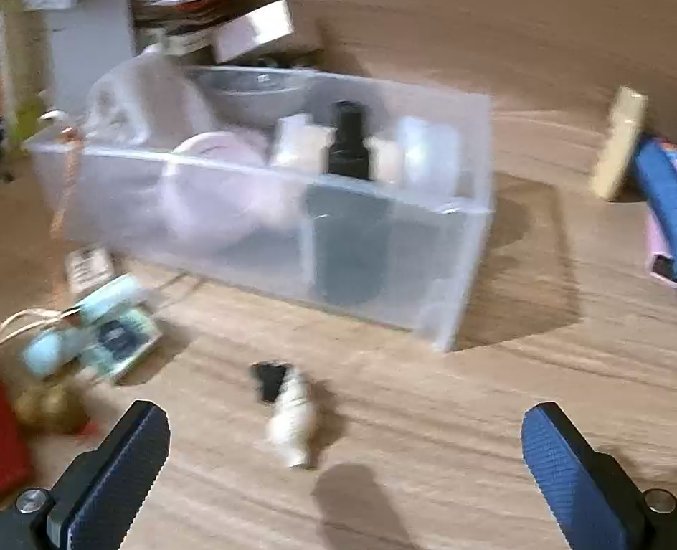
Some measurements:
Depth to the spot at pixel (412, 482), please. Use cm. Leave out the unit.
15
How much more remote from the camera is the spot at pixel (168, 62) than the spot at pixel (462, 488) in cm? Leave out the unit.
12
Not the pixel distance, the real one: how far is the spot at pixel (97, 406) from the spot at pixel (462, 488) in cm? Leave out the unit.
15
For the log: distance between the spot at pixel (254, 406) and the spot at pixel (373, 72) in cm? Leave out the unit.
32
Determine whether the spot at pixel (97, 406) is located at a distance greater than 10 centimetres from the camera.
Yes
